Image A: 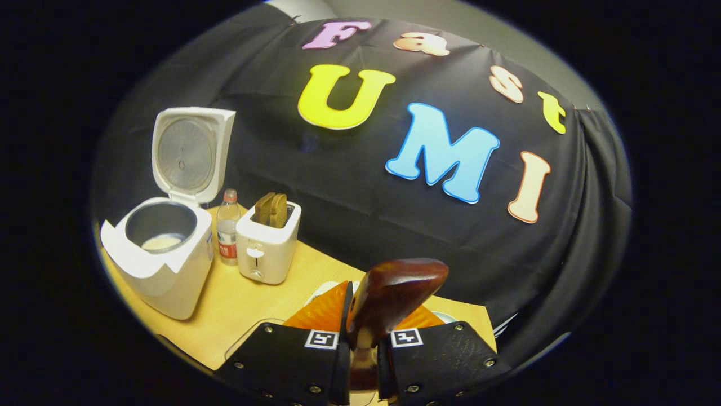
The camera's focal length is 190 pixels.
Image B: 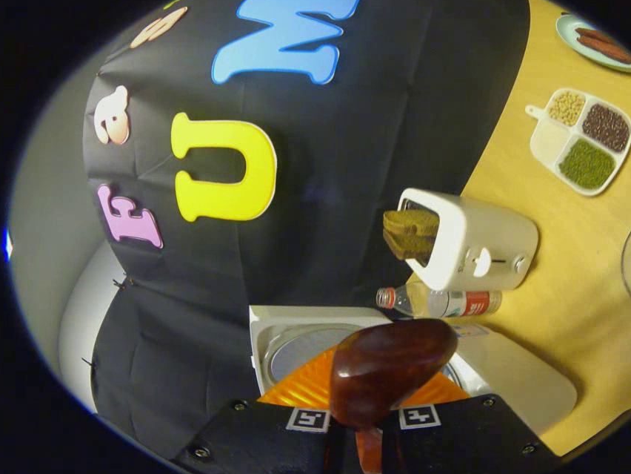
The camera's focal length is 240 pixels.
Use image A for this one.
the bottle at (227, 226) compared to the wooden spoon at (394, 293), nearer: The wooden spoon
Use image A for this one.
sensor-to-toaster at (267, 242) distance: 32.5 centimetres
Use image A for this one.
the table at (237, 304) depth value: 27.3 centimetres
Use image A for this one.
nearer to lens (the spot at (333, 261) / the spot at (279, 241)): The spot at (279, 241)
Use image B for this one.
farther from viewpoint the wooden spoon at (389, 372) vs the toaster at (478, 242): The toaster
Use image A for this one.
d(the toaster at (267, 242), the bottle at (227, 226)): 12.0 centimetres
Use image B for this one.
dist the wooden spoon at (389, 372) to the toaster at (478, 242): 25.2 centimetres
